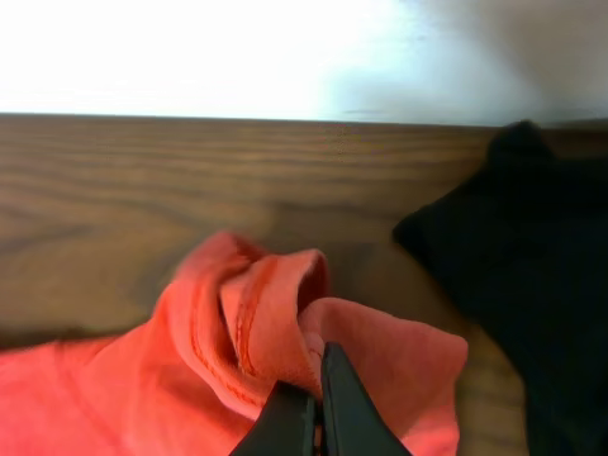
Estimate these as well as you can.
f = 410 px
[INFO] distance camera to the surface at (167, 152): 9 inches.
[INFO] the surface at (516, 53) depth: 7 inches.
[INFO] viewer distance to the surface at (575, 82): 7 inches.
[INFO] range to the surface at (490, 346): 7 inches.
[INFO] measured depth of the surface at (552, 229): 7 inches.
[INFO] line length the surface at (132, 326) to the surface at (516, 53): 9 inches.
